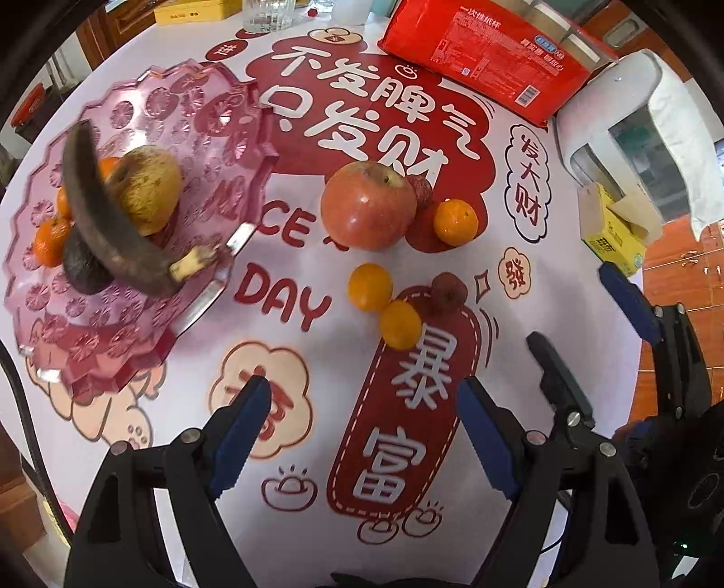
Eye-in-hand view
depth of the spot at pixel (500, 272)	25.2 cm
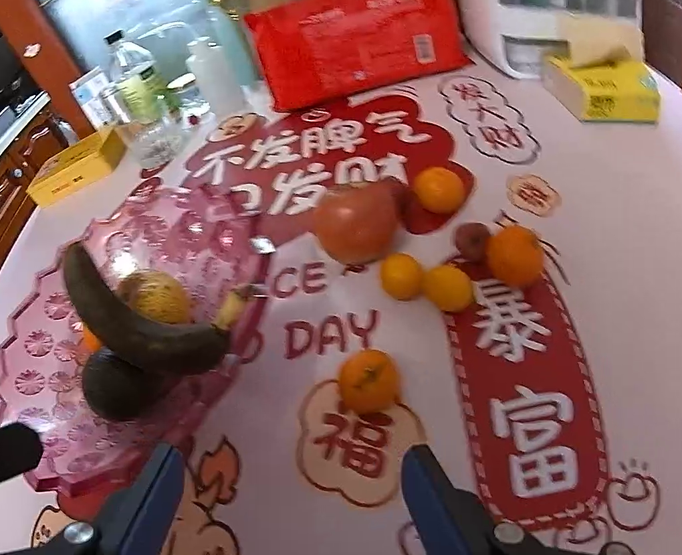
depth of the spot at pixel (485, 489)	20.7 cm
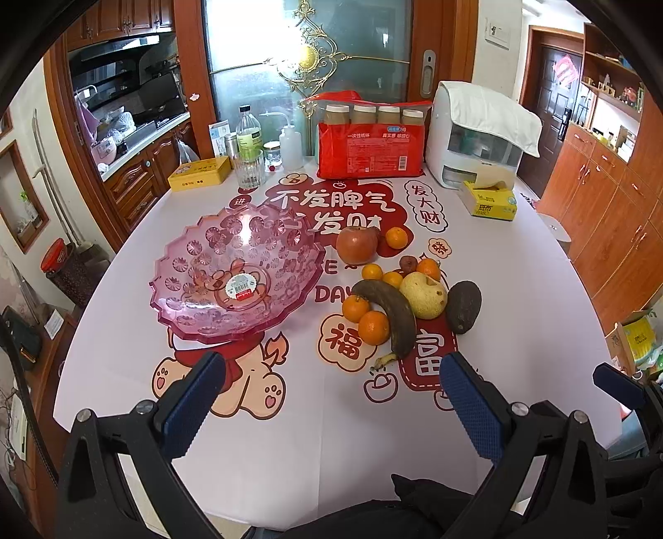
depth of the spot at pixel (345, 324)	36.1 cm
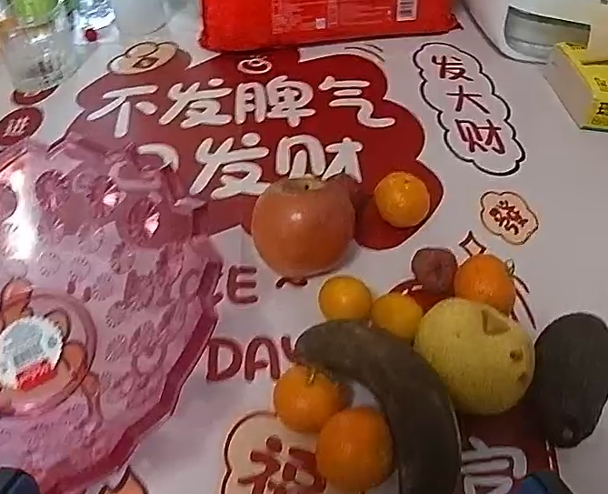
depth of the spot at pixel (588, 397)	28.4 cm
